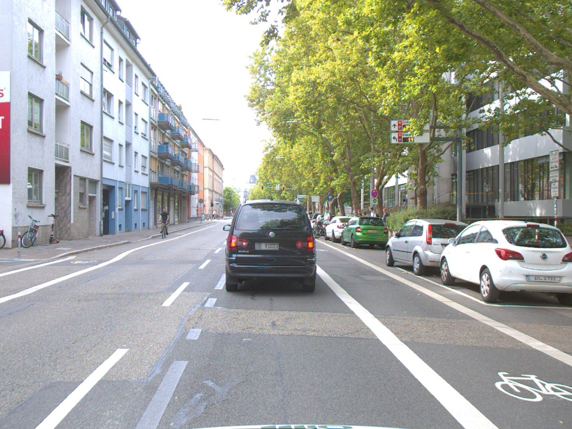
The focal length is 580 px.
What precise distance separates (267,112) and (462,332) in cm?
4189

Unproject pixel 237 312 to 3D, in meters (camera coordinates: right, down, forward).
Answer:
(-0.73, 1.42, 8.72)

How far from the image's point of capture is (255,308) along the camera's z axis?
365 inches

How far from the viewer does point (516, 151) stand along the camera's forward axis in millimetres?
47335

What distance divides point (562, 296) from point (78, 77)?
1004 inches

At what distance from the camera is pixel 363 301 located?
1016 cm

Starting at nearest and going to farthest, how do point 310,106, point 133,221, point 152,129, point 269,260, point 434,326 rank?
point 434,326 → point 269,260 → point 310,106 → point 133,221 → point 152,129

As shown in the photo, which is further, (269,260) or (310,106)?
(310,106)

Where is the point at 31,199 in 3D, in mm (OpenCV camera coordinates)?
(-11438, -649, 25718)

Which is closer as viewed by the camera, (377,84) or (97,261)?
(97,261)

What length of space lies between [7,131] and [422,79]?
1564 cm

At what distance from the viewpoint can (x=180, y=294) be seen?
418 inches

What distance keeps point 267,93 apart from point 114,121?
58.1 ft

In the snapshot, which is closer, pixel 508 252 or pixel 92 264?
pixel 508 252

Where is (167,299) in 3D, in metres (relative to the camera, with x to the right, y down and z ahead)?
(-2.04, 1.39, 9.88)

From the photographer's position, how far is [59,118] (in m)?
28.2

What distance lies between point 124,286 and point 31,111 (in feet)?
49.1

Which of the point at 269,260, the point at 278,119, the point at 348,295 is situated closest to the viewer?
the point at 269,260

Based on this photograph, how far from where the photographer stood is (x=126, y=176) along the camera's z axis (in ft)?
132

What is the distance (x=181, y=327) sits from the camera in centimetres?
741

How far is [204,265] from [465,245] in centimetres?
714

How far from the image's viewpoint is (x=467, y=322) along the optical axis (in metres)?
8.39

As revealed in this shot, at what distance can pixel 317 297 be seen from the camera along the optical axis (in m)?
10.5
